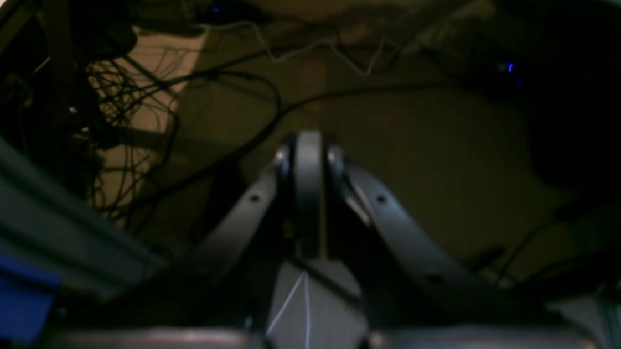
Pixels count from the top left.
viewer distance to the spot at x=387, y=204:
7.7 centimetres
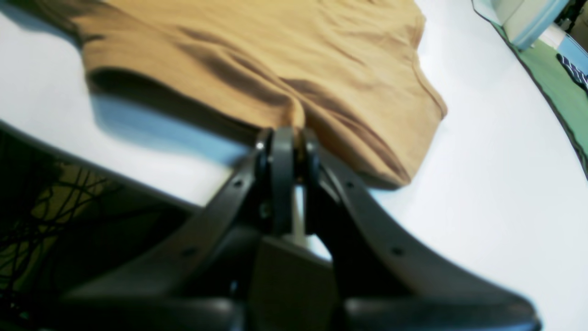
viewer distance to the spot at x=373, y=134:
14.4 centimetres
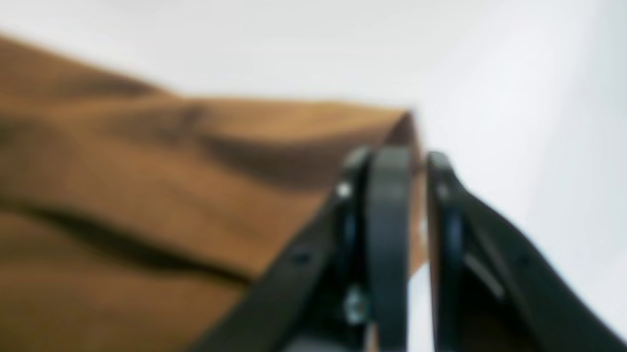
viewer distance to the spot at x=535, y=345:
6.0 centimetres
